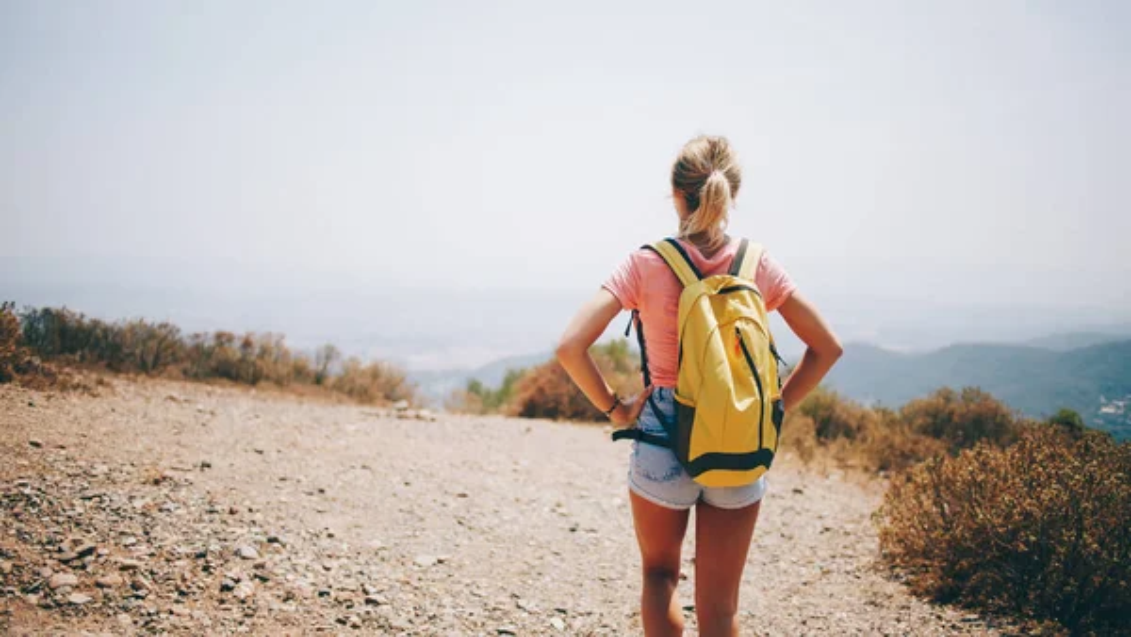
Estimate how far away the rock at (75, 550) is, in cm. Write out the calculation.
Endpoints: (53, 556), (96, 543)
True size ≈ 26.8 cm
Size in pixels = √((96 - 53)² + (556 - 543)²) = 45 px
Focal length ≈ 580 px
Distance from the camera = focal length × true size / size in pixels = 580 × 26.8 / 45 = 345.4 cm
